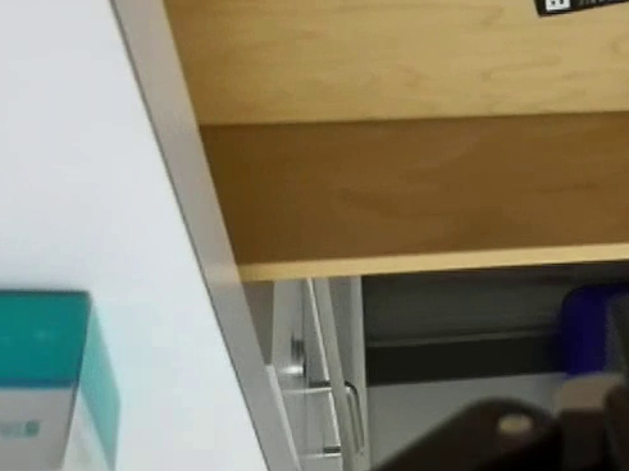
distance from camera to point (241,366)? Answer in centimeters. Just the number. 34.7
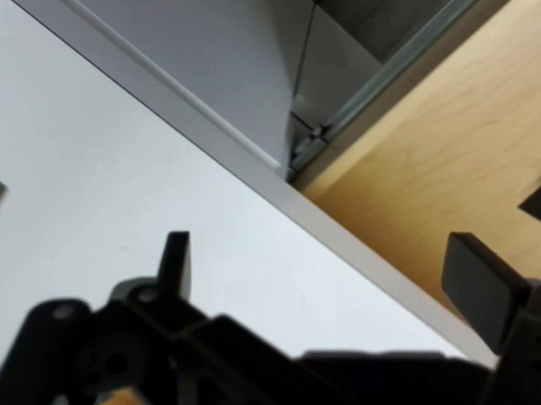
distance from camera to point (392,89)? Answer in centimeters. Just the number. 36.2
